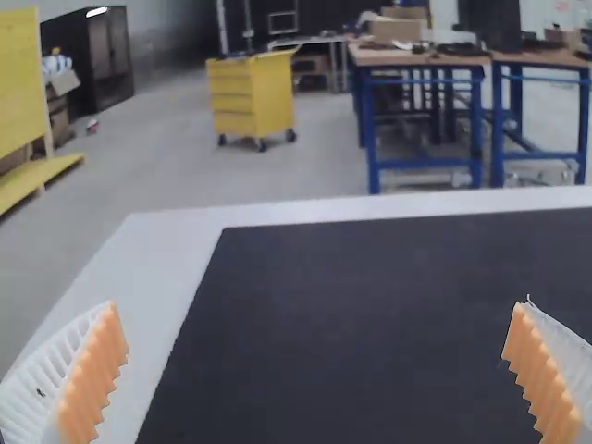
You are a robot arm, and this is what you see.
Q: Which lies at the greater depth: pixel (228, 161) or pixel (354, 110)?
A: pixel (354, 110)
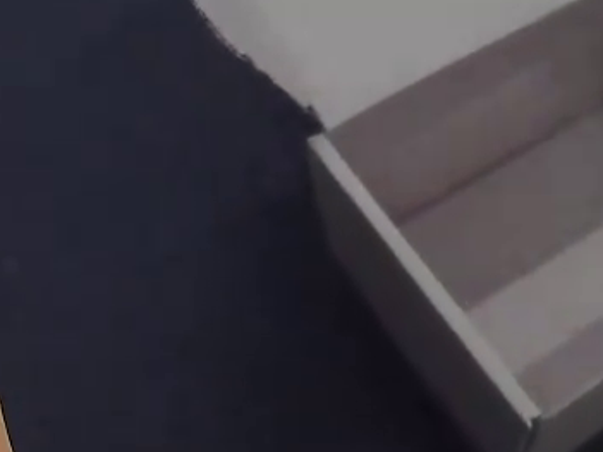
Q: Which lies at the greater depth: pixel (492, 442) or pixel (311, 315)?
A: pixel (311, 315)
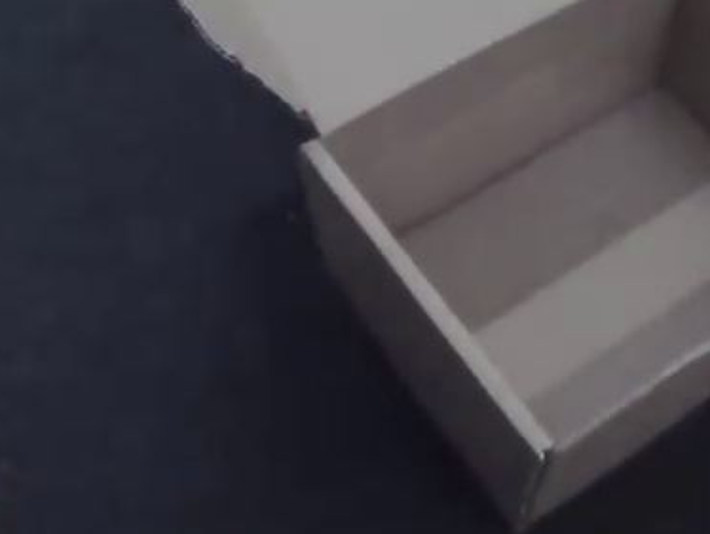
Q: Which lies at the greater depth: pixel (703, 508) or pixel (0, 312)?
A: pixel (0, 312)
